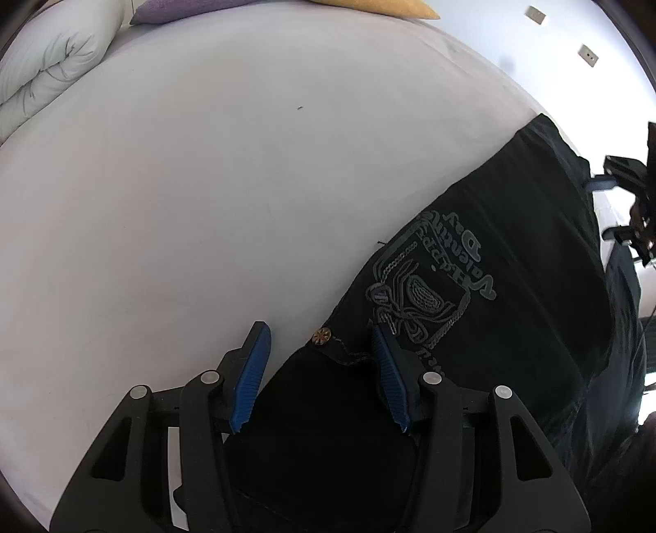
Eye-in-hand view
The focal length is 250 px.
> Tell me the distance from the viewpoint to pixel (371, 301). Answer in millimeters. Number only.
121
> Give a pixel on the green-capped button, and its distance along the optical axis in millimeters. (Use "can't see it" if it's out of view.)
can't see it
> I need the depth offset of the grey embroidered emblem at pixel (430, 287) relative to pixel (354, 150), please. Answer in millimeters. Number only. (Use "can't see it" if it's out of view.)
-41
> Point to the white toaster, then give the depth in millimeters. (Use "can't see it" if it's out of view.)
can't see it
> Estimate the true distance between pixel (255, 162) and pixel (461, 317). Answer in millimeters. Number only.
149
